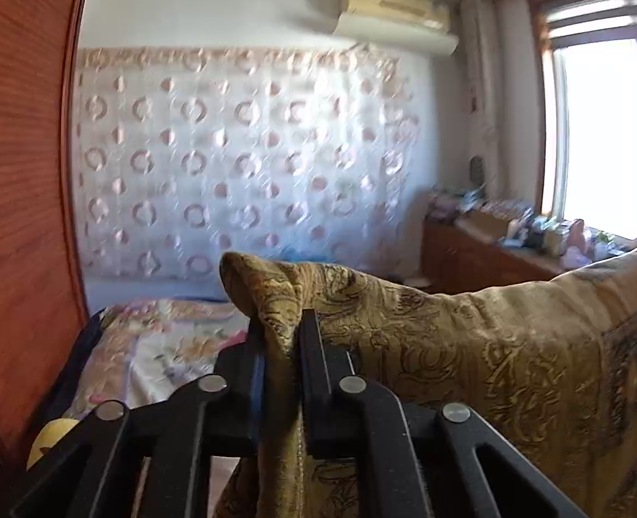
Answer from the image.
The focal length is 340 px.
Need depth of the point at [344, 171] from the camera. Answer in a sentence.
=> In this image, the depth of the point at [344, 171] is roughly 205.4 centimeters.
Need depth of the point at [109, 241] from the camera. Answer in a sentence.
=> In this image, the depth of the point at [109, 241] is roughly 173.7 centimeters.
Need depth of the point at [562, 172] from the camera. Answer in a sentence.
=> In this image, the depth of the point at [562, 172] is roughly 163.5 centimeters.
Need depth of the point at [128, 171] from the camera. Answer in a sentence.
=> In this image, the depth of the point at [128, 171] is roughly 166.1 centimeters.
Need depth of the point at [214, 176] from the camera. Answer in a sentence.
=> In this image, the depth of the point at [214, 176] is roughly 183.5 centimeters.
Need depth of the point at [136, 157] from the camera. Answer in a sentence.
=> In this image, the depth of the point at [136, 157] is roughly 165.3 centimeters.
